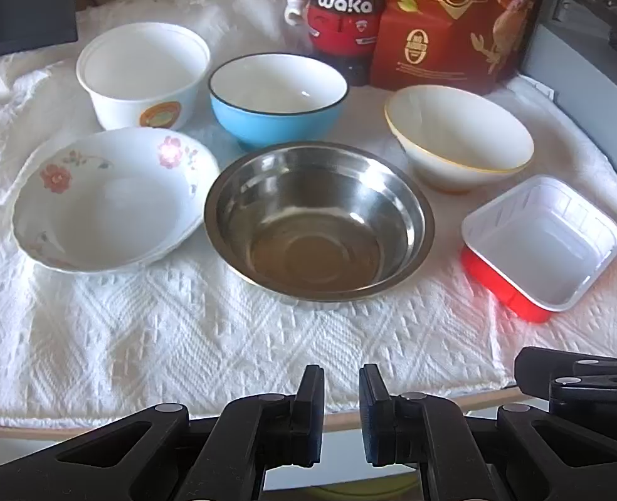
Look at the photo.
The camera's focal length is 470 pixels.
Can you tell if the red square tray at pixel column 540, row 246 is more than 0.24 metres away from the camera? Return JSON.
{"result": true}
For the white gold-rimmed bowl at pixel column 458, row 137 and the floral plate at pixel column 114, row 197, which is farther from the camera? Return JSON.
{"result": "white gold-rimmed bowl"}
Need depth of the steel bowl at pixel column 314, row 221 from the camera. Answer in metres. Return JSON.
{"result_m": 0.416}
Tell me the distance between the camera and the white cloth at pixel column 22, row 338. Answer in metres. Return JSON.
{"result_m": 0.304}
